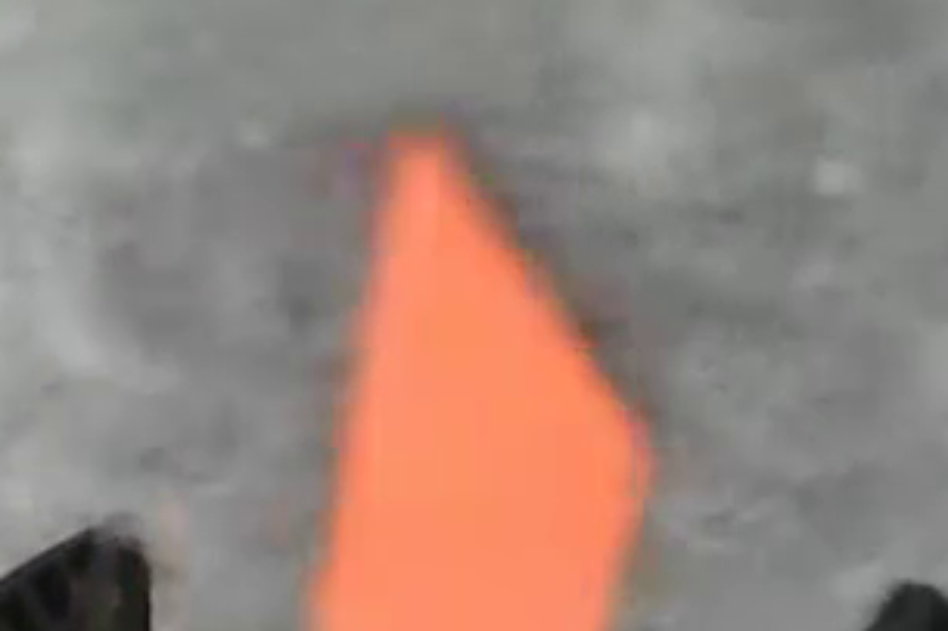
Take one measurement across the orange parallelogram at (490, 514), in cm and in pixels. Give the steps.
Physical span ≈ 3.0 cm
Endpoints: (338, 488), (635, 539)
Span in pixels = √((635 − 338)² + (539 − 488)²) = 301 px
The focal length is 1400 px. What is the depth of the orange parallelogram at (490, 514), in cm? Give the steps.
Depth = focal length × physical span ÷ span in pixels = 1400 × 3.0 ÷ 301 = 14.0 cm
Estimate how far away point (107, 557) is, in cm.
11.7
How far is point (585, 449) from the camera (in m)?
0.14
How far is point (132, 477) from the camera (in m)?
0.14
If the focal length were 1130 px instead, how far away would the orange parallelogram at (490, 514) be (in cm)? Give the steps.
Depth = focal length × physical span ÷ span in pixels = 1130 × 3.0 ÷ 301 = 11.3 cm
